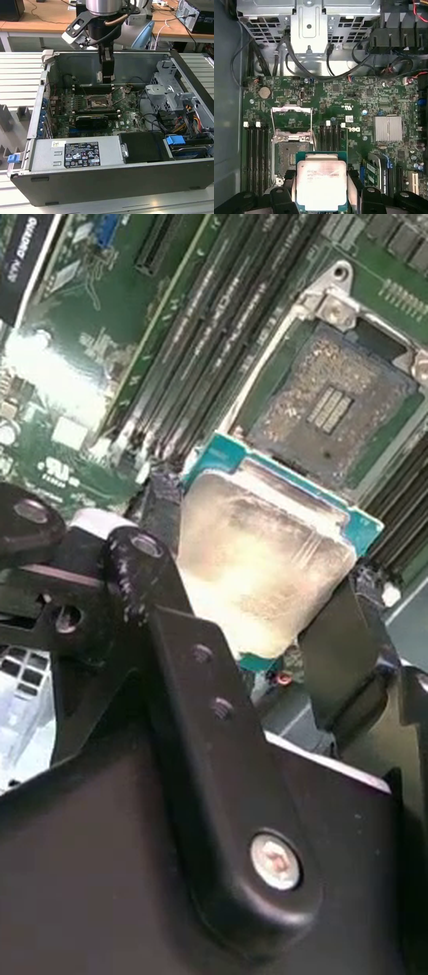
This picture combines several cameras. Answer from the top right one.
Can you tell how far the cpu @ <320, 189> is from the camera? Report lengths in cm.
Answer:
approx. 15.0 cm
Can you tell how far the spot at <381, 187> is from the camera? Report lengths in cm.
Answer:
approx. 23.0 cm
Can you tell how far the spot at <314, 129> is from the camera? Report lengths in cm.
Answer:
approx. 30.2 cm
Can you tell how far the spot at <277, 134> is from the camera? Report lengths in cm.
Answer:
approx. 29.1 cm
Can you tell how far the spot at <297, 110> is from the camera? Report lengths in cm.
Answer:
approx. 25.9 cm
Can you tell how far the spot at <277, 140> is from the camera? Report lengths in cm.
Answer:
approx. 29.3 cm
